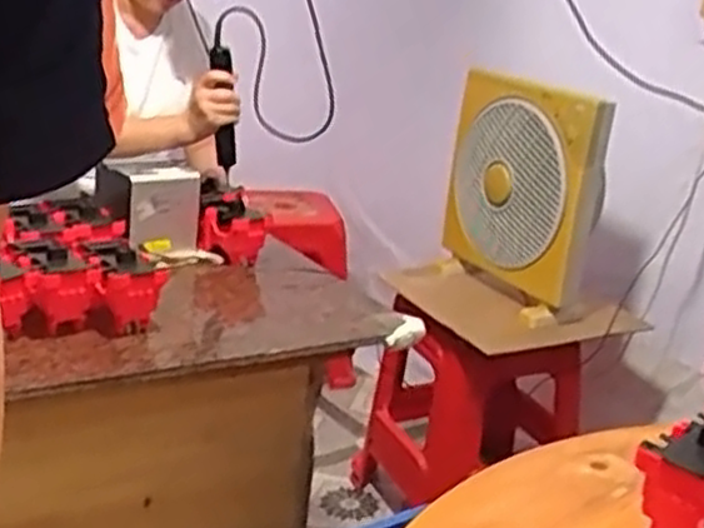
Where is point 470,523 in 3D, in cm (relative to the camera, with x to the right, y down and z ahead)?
(9.6, 20.9, 74.5)

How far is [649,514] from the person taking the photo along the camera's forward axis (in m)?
0.69

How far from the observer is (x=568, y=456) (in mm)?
876

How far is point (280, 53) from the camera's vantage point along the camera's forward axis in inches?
55.69

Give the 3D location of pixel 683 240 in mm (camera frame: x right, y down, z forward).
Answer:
(646, -45, 1811)

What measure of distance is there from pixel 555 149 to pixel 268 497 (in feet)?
2.60

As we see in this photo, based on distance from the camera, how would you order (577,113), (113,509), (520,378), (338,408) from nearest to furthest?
(113,509), (577,113), (520,378), (338,408)

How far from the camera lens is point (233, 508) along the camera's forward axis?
4.256 feet

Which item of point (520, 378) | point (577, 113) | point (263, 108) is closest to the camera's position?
point (263, 108)

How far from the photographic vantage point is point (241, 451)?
4.196 feet

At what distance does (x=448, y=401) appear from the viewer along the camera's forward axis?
1.74m

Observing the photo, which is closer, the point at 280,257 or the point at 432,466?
the point at 280,257

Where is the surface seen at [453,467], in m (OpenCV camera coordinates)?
(0.188, 0.378, 1.715)

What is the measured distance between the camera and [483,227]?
1.78 m

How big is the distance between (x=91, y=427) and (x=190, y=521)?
0.19 meters

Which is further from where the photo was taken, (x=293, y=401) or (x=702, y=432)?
(x=293, y=401)

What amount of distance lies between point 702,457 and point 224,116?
3.329 feet

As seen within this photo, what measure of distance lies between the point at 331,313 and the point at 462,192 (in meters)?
0.59

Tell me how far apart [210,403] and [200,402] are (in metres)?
0.01

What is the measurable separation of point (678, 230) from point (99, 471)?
1.19 m

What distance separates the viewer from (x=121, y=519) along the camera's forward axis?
4.024 ft

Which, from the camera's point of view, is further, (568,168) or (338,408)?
(338,408)

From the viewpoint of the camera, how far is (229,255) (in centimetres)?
145.9
